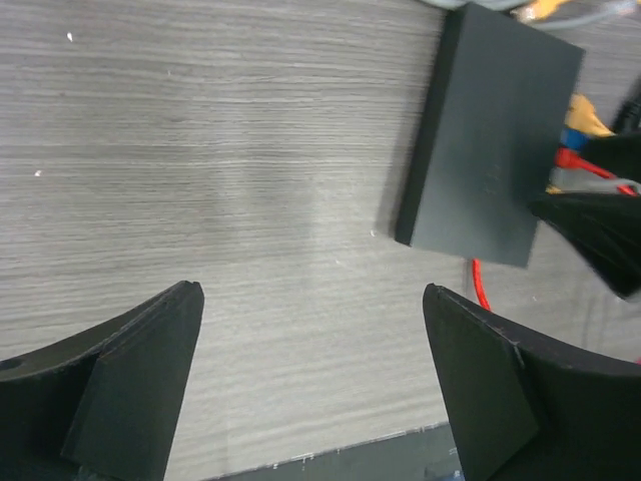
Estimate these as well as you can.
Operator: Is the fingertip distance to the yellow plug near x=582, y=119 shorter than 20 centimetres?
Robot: No.
